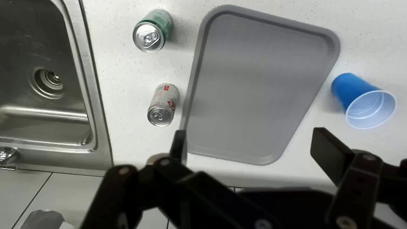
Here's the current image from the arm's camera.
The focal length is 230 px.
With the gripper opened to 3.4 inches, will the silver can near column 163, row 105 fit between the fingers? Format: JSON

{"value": true}

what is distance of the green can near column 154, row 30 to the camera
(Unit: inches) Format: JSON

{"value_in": 15.5}

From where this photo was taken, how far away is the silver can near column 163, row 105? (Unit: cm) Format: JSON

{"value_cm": 48.8}

